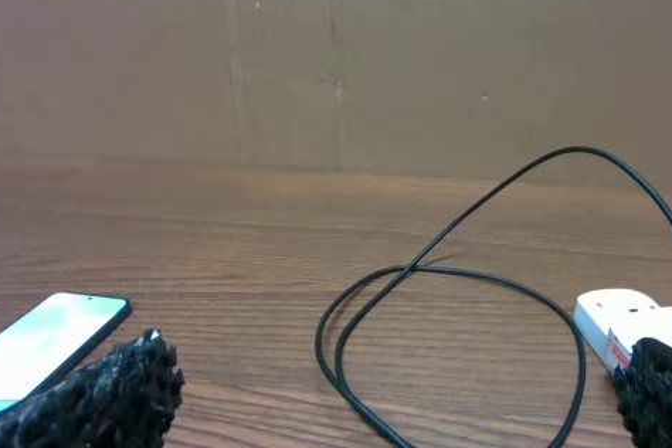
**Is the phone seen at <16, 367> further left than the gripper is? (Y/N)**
Y

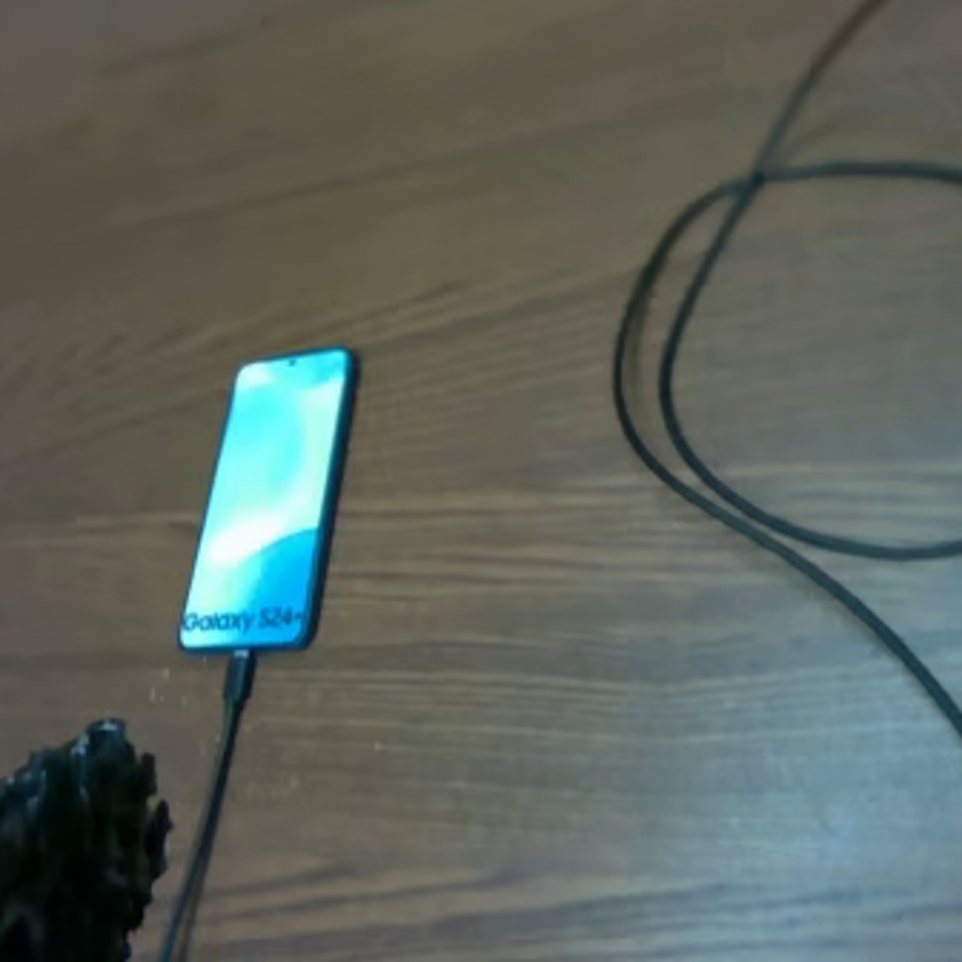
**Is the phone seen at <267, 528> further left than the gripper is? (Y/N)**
Y

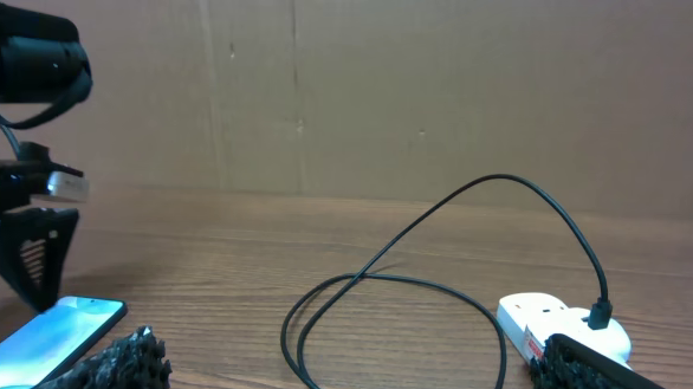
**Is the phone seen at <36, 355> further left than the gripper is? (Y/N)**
Y

